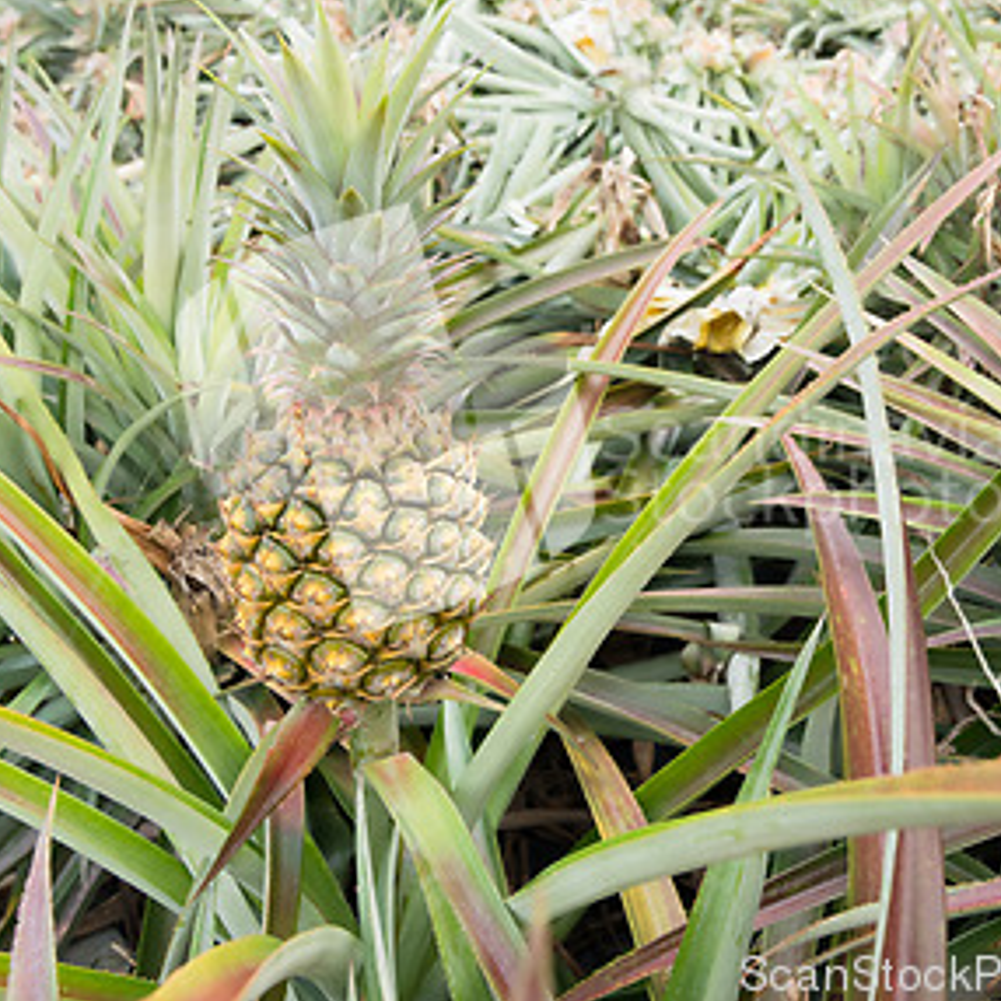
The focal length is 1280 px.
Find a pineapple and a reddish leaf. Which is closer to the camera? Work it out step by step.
Pineapple: pixel (351, 428), depth ≈ 53.8 cm
Reddish leaf: pixel (876, 747), depth ≈ 48.9 cm
Depths: 48.9 < 53.8
Closer to the camera: reddish leaf
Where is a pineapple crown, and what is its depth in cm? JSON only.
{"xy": [348, 316], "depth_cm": 53.8}
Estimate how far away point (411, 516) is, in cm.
53.6
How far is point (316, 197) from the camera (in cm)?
55.3
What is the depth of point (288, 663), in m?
0.547
